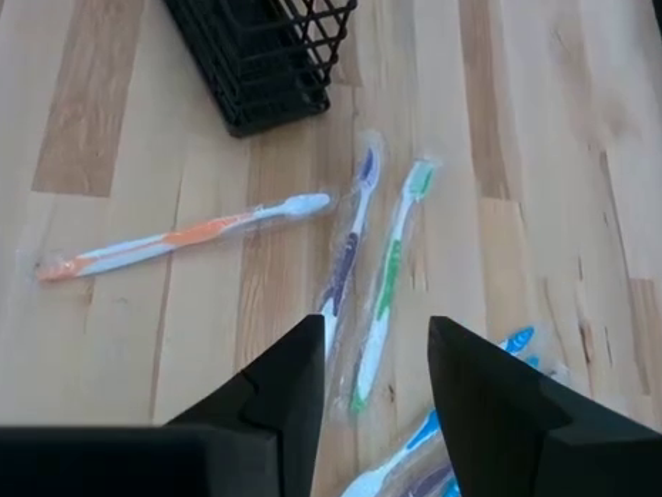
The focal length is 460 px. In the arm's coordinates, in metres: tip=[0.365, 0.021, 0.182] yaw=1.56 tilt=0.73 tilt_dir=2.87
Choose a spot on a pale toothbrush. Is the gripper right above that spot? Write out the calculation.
Pale toothbrush: at (363, 490)
Where the gripper would land: (282, 386)
Offset right in the picture ≈ 0.048 m
Offset up in the picture ≈ -0.058 m
Picture right, in the arm's axes = (cos(yaw), sin(yaw)) = (cos(1.56), sin(1.56)) = (0.011, 1.000)
Picture up, in the arm's axes = (-sin(yaw), cos(yaw)) = (-1.000, 0.011)
Move = offset right × picture right + offset up × picture up = 0.048 × (0.011, 1.000) + (-0.058) × (-1.000, 0.011) = (0.059, 0.047) m
New position = tip + move = (0.365, 0.021) + (0.059, 0.047) = (0.424, 0.068) m
Length of the move = √(0.059² + 0.047²) = 0.075 m
Lined up (within 0.02 m)? 0.075 ≥ 0.02, so no
